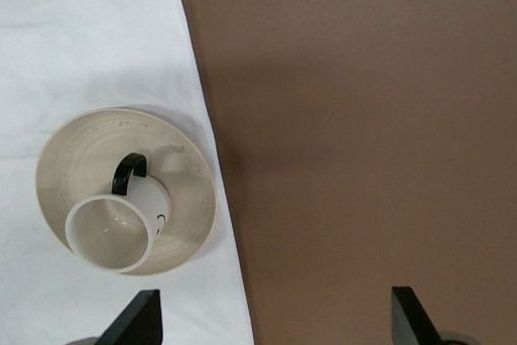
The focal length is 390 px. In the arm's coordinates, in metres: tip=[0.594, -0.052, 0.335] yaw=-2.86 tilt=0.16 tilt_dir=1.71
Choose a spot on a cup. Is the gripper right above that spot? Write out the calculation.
Cup: at (113, 227)
Where the gripper would land: (297, 126)
Gap right in the image: about -0.242 m
Gap up in the image: about -0.127 m
Image right, in the arm's axes = (cos(yaw), sin(yaw)) = (cos(-2.86), sin(-2.86)) = (-0.961, -0.278)
Image up, in the arm's axes = (-sin(yaw), cos(yaw)) = (0.278, -0.961)
Move = gap right * image right + gap up * image up = -0.242 * (-0.961, -0.278) + (-0.127) * (0.278, -0.961) = (0.197, 0.189) m
New position = tip + move = (0.594, -0.052) + (0.197, 0.189) = (0.791, 0.137) m
Distance to move = sqrt(0.197^2 + 0.189^2) = 0.273 m
Lined up (within 0.02 m)? 0.273 >= 0.02, so no
